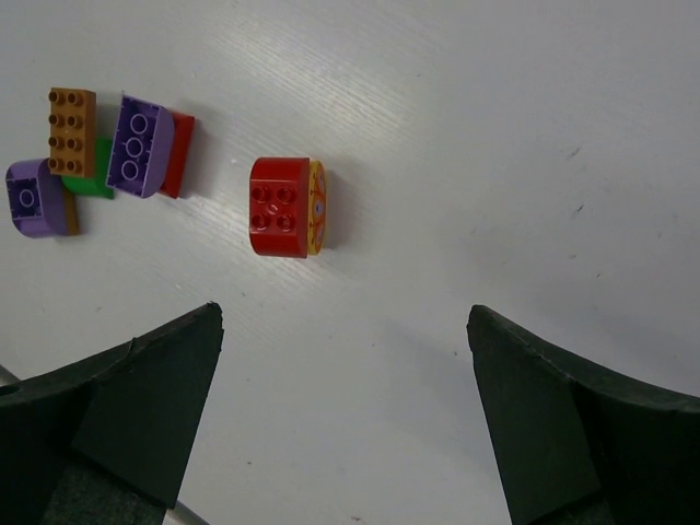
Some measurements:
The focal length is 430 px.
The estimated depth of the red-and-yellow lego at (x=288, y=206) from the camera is 253 millimetres.
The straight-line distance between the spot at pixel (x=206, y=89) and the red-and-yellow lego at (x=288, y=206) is 132 millimetres.
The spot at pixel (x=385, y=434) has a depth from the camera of 317 millimetres.
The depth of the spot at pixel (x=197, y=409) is 130 millimetres.
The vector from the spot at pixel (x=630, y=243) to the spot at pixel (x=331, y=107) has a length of 211 millimetres.
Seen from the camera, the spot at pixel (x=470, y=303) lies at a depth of 291 millimetres.
